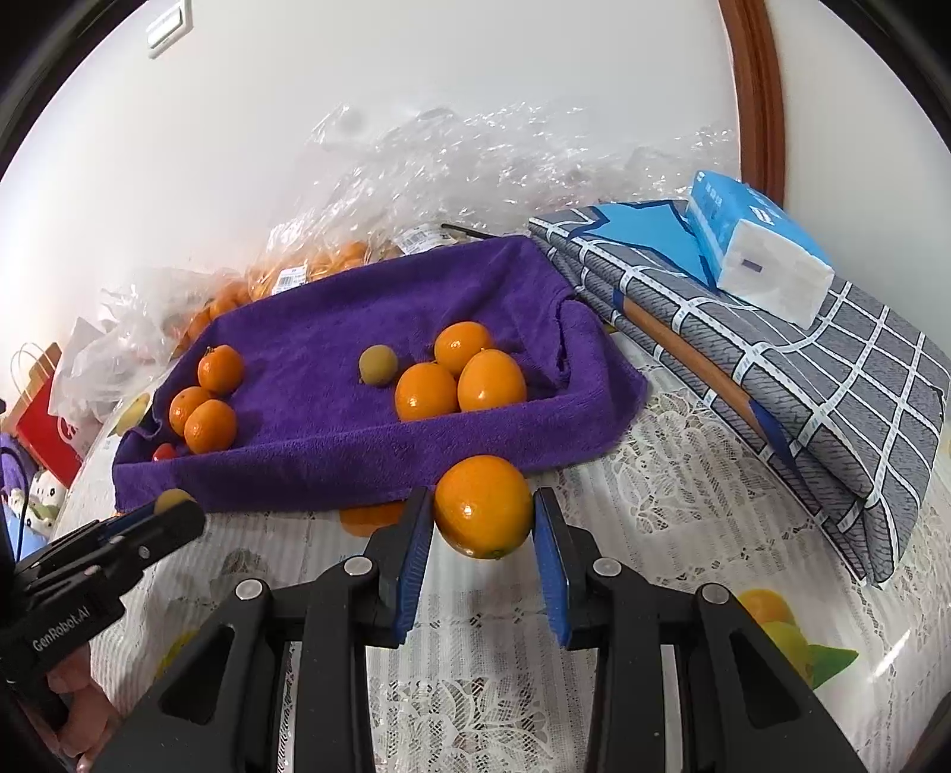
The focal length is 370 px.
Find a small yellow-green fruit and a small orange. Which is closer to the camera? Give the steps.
Small yellow-green fruit: at (378, 363), depth ~ 21.0 cm
Small orange: at (424, 387), depth ~ 17.1 cm
Compare the depths: 17.1 < 21.0
Answer: small orange
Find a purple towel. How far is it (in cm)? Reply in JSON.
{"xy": [321, 439], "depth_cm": 14.6}
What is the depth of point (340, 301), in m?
0.305
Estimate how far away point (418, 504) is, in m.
0.107
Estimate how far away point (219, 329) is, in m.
0.301
